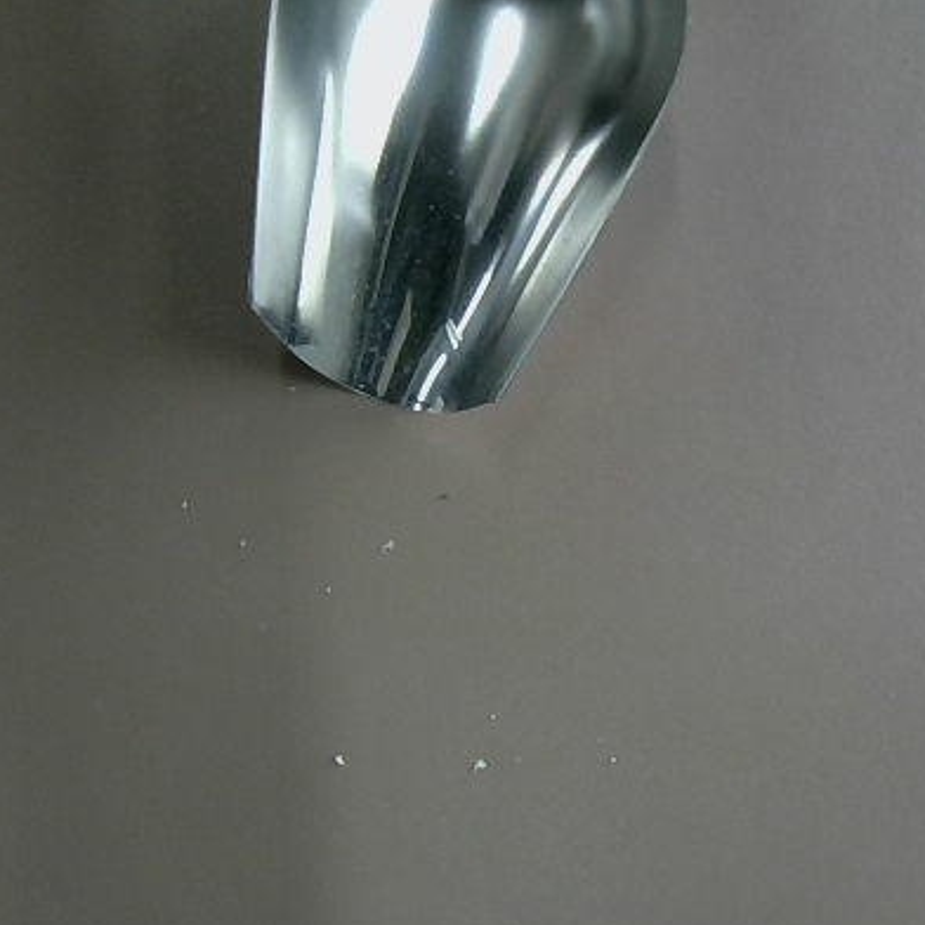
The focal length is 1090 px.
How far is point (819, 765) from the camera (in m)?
0.320
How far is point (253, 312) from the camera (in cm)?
29.7
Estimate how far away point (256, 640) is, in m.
0.304
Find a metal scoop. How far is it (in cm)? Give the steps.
Pixel: (451, 168)
Opposite edges: (259, 164), (623, 190)
Span in pixels = sqrt((623 - 259)^2 + (190 - 164)^2) = 365 px
Physical span: about 8.9 cm
Depth = focal length * physical span / span in pixels = 1090 * 8.9 / 365 = 26.6 cm
